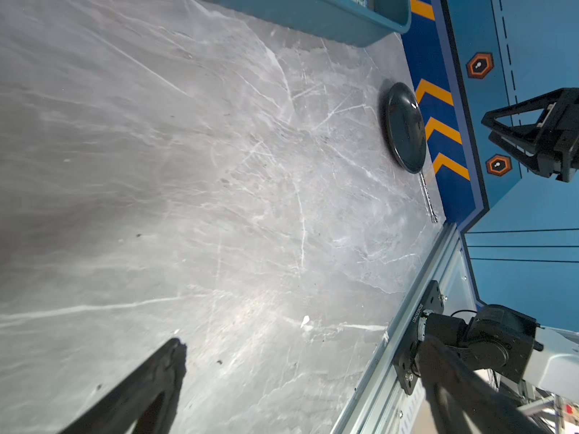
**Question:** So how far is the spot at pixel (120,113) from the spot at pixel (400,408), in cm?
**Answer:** Around 48.1 cm.

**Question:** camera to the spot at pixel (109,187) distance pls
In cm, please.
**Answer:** Roughly 16.2 cm.

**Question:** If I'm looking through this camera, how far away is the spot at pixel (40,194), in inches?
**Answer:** That's 5.6 in.

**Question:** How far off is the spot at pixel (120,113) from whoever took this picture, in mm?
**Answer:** 168 mm or so.

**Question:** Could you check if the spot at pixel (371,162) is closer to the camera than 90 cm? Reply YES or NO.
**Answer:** YES

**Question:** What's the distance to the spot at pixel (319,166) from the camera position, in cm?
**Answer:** Roughly 28.9 cm.

